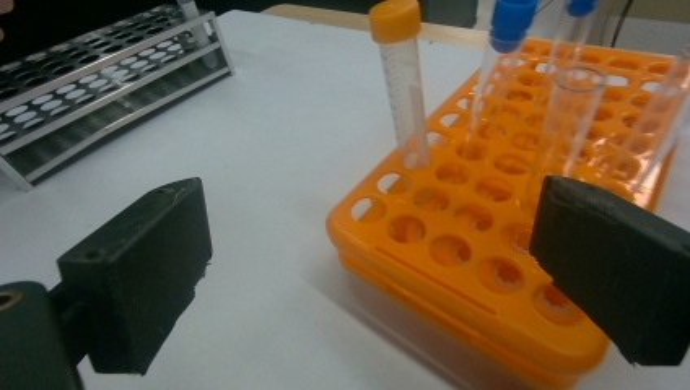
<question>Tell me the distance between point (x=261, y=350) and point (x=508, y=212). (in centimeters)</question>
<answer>14.1</answer>
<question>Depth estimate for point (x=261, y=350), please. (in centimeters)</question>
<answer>18.3</answer>
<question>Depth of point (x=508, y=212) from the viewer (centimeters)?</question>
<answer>16.4</answer>
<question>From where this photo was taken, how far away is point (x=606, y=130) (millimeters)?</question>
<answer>195</answer>
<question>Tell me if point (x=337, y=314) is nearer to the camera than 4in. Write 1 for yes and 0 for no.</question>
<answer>0</answer>
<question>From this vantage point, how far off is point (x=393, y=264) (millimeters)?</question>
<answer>154</answer>
